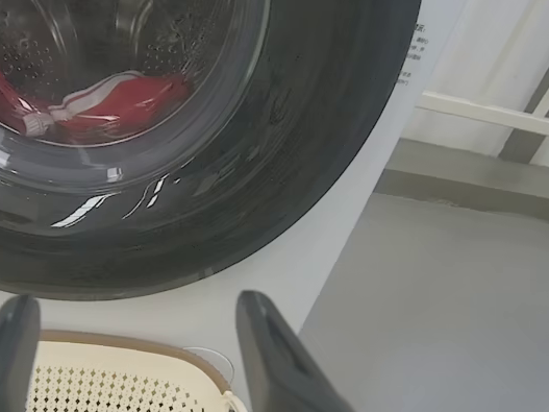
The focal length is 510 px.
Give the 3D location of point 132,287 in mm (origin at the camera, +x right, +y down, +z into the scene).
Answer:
(-130, 76, 457)

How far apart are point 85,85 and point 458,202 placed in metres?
1.287

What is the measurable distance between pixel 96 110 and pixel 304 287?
0.899 feet

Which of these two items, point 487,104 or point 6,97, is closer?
point 6,97

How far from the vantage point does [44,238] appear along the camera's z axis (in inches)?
17.18

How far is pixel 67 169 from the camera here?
449 mm

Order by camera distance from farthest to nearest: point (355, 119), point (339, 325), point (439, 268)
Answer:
point (439, 268), point (339, 325), point (355, 119)

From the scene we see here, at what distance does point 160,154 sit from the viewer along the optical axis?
0.448 m

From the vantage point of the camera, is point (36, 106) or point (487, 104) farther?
point (487, 104)

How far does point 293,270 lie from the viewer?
1.734 feet

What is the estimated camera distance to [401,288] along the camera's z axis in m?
1.143

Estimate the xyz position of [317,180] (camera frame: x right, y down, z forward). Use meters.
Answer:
(0.033, -0.019, 0.439)

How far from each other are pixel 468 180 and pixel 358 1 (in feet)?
3.939

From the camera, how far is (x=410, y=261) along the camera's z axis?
125.0cm

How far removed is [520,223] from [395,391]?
969 millimetres

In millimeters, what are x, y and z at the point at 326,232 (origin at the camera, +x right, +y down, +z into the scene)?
(47, 26, 510)

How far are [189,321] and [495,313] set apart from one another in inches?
33.52

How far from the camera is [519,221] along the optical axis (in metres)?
1.655

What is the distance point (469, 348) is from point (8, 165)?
3.031 ft

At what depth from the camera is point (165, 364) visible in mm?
555

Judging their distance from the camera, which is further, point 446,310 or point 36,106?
point 446,310

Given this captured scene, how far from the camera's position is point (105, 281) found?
1.483ft

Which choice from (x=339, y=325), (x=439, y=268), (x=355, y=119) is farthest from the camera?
(x=439, y=268)
